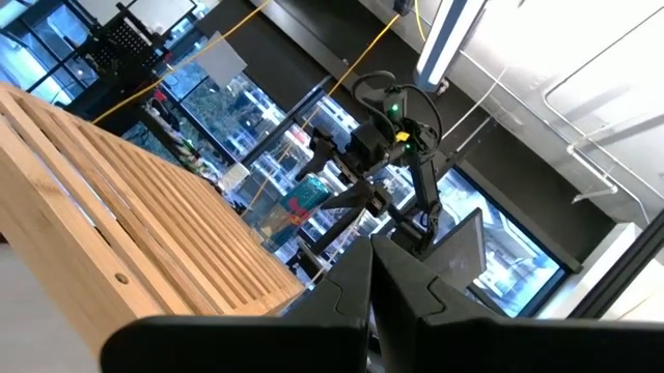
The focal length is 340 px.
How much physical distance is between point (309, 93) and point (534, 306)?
124.80 inches

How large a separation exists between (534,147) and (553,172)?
1.117ft

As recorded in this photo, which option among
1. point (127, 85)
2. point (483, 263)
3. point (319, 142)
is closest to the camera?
point (319, 142)

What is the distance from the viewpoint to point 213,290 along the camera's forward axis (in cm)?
25.2

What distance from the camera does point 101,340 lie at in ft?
0.524

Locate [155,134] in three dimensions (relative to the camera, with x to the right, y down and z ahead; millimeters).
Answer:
(-1163, -365, 2161)

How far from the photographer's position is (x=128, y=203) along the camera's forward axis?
0.260 m

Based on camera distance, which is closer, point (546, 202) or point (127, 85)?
point (127, 85)

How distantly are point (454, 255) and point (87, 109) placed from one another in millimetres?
2745

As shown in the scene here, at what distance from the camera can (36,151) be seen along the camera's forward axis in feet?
0.684

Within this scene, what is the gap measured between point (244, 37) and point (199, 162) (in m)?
2.041

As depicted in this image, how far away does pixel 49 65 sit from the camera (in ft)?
9.887

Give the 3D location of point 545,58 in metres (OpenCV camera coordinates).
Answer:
(1.706, -1.072, 2.699)

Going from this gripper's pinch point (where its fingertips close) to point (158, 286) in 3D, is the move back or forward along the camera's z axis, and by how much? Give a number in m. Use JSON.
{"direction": "forward", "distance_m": 0.087}

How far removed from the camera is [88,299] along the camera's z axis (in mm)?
164

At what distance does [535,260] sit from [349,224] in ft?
9.904

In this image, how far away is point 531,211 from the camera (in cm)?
350.2

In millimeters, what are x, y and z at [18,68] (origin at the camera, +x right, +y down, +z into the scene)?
(-2878, -1106, 3027)

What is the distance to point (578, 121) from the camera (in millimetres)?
2927

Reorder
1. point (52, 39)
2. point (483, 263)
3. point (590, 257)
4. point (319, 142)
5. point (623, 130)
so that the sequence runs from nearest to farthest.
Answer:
point (319, 142)
point (483, 263)
point (623, 130)
point (52, 39)
point (590, 257)

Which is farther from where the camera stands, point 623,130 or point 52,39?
point 52,39

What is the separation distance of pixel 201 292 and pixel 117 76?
96.13 inches

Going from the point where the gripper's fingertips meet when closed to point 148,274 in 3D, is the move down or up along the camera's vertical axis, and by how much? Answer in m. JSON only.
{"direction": "down", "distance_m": 0.031}

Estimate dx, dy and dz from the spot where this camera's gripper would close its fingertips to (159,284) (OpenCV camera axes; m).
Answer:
(-0.115, 0.037, 0.091)

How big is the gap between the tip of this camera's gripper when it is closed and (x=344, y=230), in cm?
124.0

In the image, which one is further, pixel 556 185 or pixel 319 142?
pixel 556 185

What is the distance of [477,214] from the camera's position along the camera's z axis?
3.496ft
